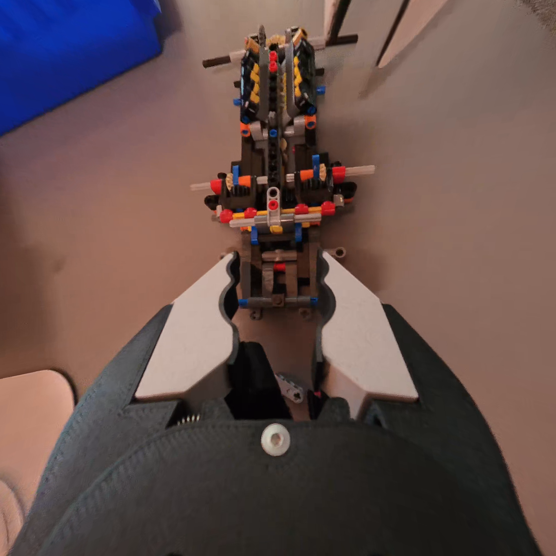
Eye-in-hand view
How far off is the long Lego Technic chassis at (276, 180) from whoever took this picture?

14.9 cm

In terms of depth, which comes first from the camera: the spot at pixel (293, 349) or the spot at pixel (145, 124)?

The spot at pixel (293, 349)

Distance of the spot at pixel (54, 83) from the lens?

21.5 cm

Give me the depth of the spot at pixel (5, 240).

22.5 cm

How far is it from the long Lego Technic chassis at (276, 180) over to the spot at pixel (109, 38)?

20.4 cm

How far into the scene is the spot at pixel (337, 381), counting from the camera?

6.7 cm

